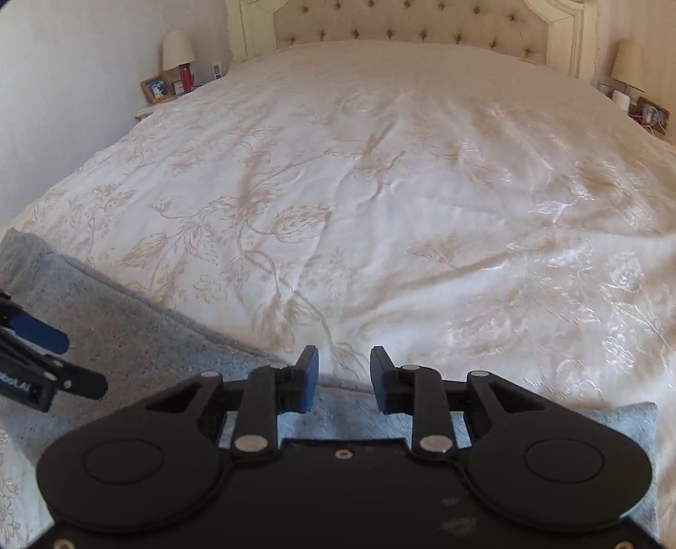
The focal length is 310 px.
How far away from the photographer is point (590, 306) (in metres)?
0.20

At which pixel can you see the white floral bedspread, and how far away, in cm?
(380, 190), 33.2 cm

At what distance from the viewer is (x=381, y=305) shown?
233 mm

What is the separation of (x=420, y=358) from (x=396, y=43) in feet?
4.56

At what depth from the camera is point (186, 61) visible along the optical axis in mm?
1324

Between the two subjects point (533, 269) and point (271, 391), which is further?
point (533, 269)

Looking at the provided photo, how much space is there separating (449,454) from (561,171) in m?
0.47

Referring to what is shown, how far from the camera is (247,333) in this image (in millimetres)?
223

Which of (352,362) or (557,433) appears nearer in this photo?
(557,433)

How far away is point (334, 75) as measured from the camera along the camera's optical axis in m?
0.82

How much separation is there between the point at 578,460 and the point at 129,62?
2225mm

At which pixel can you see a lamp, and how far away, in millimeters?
[177, 50], 1277 millimeters

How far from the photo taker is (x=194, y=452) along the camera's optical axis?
1.95 inches

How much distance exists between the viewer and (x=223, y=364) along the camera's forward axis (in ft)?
0.65

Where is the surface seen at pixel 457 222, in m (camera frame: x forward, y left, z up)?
(0.292, -0.111, 0.057)

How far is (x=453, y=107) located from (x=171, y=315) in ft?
2.15

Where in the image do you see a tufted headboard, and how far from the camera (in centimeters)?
(405,25), 108.8 centimeters

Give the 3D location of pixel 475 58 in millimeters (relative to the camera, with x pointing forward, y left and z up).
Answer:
(899, -496, 847)

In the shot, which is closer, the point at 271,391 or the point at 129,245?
the point at 271,391

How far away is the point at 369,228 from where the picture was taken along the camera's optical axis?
293 millimetres
